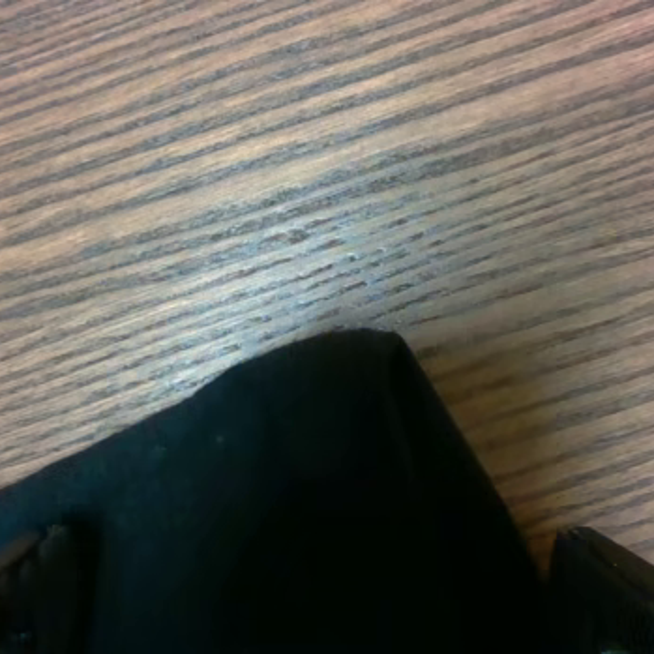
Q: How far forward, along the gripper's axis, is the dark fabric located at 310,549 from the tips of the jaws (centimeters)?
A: 0.7 centimetres
